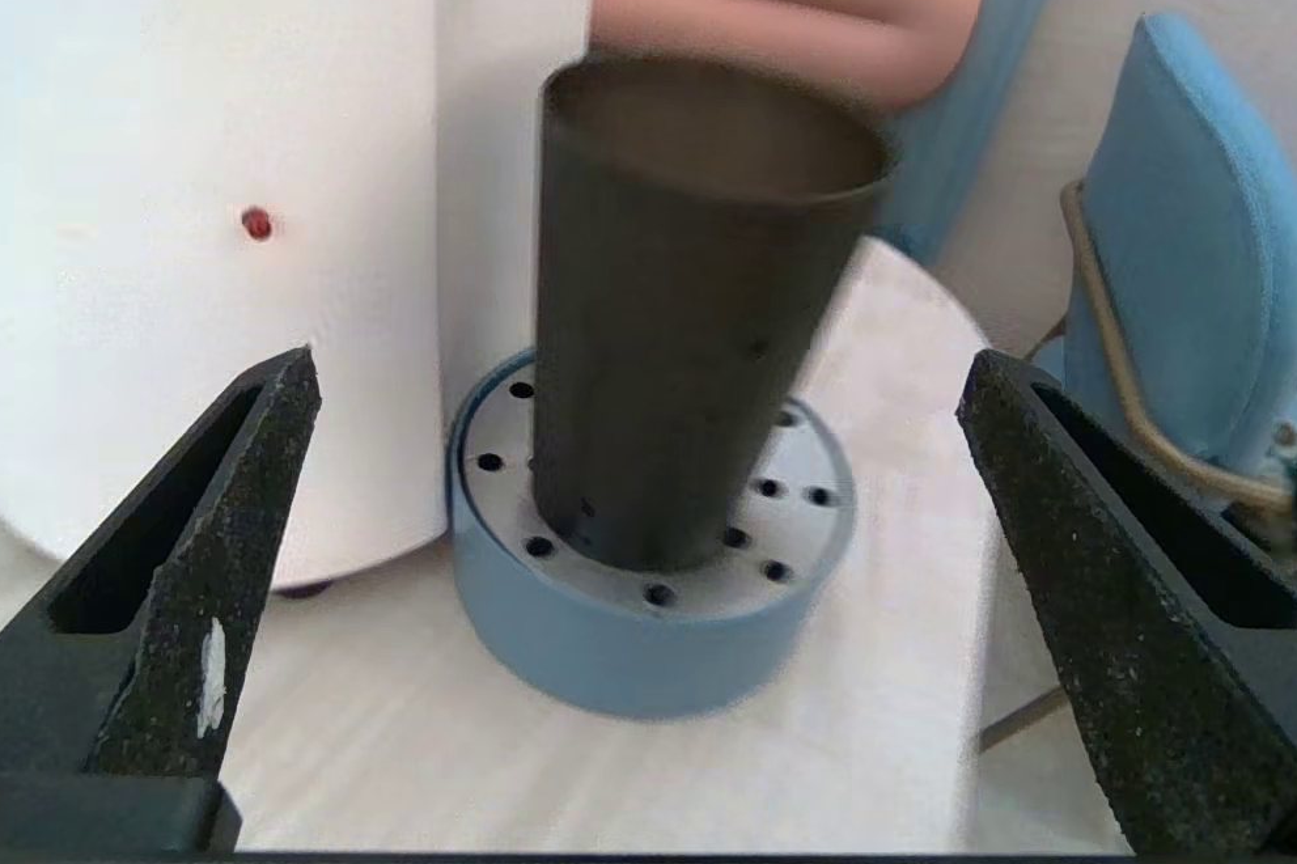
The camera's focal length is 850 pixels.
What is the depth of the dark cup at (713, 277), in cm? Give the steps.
Physical size ≈ 12.5 cm
Opposite edges: (704, 559), (720, 64)
Size in pixels = √((720 − 704)² + (559 − 64)²) = 495 px
Distance = focal length × physical size ÷ size in pixels = 850 × 12.5 ÷ 495 = 21.5 cm
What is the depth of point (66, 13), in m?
0.147
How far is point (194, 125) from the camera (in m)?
0.162
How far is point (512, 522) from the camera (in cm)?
23.9
